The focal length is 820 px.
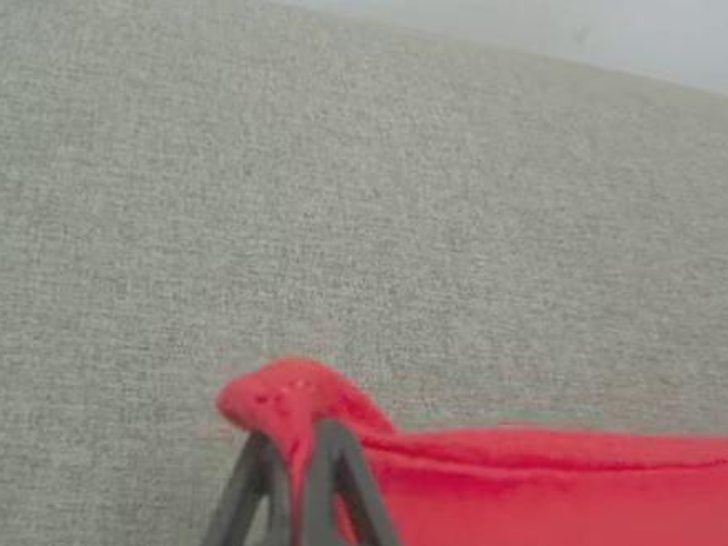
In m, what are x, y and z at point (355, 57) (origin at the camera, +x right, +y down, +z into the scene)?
(-0.004, -0.070, 0.274)

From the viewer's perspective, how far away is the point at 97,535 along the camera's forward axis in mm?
140

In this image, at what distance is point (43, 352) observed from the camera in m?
0.16

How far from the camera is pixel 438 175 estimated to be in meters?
0.24

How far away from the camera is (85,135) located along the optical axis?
0.21 m

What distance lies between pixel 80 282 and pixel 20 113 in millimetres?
60

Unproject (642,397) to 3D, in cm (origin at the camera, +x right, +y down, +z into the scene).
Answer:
(6.6, 3.0, 19.9)

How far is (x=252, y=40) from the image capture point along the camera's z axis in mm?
264

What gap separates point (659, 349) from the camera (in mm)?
212

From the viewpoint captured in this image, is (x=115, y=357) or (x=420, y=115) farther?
(x=420, y=115)

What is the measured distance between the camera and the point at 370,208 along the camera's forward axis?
218mm

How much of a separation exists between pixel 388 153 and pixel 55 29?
106 mm

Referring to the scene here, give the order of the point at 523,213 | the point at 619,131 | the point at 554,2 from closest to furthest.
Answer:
the point at 523,213
the point at 619,131
the point at 554,2

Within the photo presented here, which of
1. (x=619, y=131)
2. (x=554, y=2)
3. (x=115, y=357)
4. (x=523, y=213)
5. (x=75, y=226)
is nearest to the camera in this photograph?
(x=115, y=357)

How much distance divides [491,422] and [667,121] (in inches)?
6.72

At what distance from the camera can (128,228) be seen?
191 mm

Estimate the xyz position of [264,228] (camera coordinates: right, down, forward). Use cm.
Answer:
(-2.5, -1.1, 20.2)

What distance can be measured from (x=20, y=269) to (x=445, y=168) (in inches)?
4.84

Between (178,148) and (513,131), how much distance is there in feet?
0.36

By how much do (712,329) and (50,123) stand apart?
0.598 ft

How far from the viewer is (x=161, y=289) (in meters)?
0.18

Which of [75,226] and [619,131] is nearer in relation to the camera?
[75,226]
